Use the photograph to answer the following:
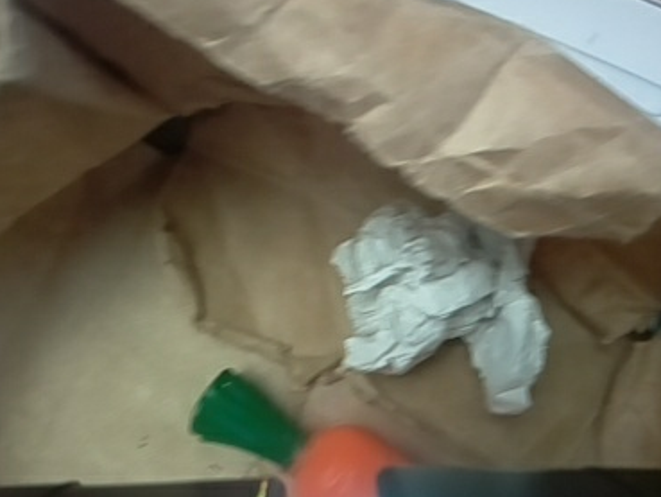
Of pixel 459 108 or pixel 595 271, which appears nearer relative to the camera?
pixel 459 108

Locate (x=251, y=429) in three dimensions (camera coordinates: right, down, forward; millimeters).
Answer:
(-22, 50, 159)

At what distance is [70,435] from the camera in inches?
6.52

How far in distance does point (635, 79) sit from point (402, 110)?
156 mm

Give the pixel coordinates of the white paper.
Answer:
(445, 300)

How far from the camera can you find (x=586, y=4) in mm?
219

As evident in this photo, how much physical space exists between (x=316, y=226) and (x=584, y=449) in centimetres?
10.4

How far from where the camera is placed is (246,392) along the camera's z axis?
161 millimetres

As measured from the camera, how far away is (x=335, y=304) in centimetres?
17.9

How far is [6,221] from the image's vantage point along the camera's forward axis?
0.132 metres

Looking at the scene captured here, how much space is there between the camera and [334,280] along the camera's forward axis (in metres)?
0.181

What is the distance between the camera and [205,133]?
18.0cm

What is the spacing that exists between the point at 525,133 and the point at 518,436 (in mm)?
109

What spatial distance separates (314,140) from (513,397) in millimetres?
92

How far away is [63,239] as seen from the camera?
17.6 centimetres

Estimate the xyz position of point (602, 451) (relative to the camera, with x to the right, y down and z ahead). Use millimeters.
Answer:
(80, 59, 169)

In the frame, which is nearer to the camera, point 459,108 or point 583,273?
point 459,108

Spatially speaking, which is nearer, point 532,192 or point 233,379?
point 532,192
